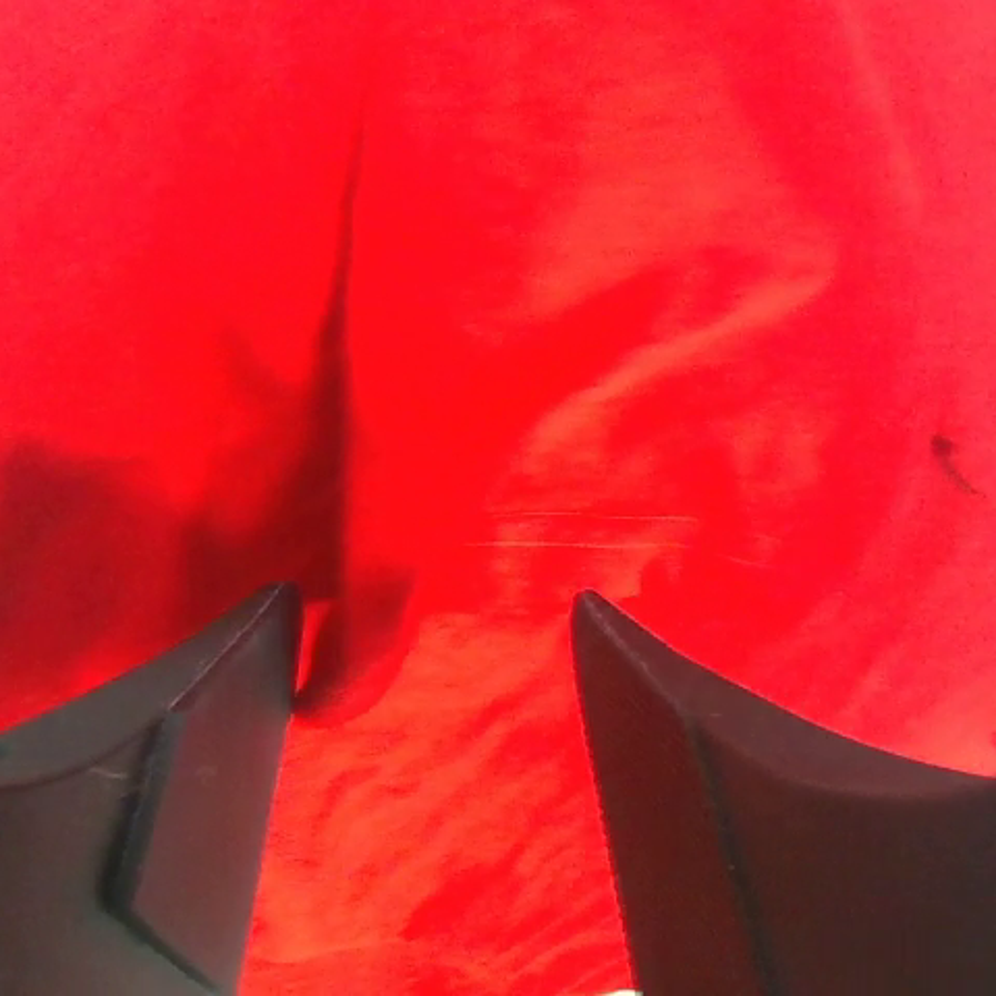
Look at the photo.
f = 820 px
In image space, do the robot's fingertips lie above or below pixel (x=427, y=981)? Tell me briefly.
The robot's fingertips appear above pixel (x=427, y=981) in the photo.
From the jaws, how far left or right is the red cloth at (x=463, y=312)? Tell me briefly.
For the red cloth at (x=463, y=312): 6 mm right.
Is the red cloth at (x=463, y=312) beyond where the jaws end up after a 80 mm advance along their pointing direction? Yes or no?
No
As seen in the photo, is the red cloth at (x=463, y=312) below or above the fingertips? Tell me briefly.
The red cloth at (x=463, y=312) appears above the fingertips in the photo.
